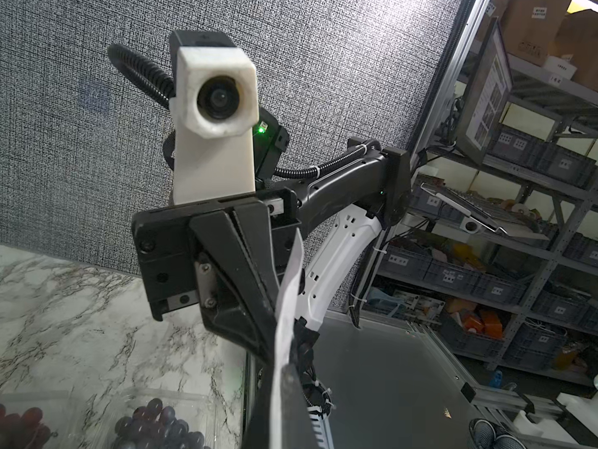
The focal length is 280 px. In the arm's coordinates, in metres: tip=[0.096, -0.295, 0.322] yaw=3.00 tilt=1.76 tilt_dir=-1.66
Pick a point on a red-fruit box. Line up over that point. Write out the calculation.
Red-fruit box: at (8, 429)
Where the gripper would land: below the picture
Gap right in the picture ≈ -0.198 m
Gap up in the picture ≈ 0.131 m
Picture right, in the arm's axes = (cos(yaw), sin(yaw)) = (cos(3.00), sin(3.00)) = (-0.990, 0.141)
Picture up, in the arm's axes = (-sin(yaw), cos(yaw)) = (-0.141, -0.990)
Move = gap right × picture right + gap up × picture up = -0.198 × (-0.990, 0.141) + 0.131 × (-0.141, -0.990) = (0.178, -0.158) m
Goal = tip + move = (0.096, -0.295) + (0.178, -0.158) = (0.274, -0.453) m
Distance to move = √(0.178² + (-0.158)²) = 0.238 m
Lined up already (within 0.02 m)? 0.238 ≥ 0.02, so no
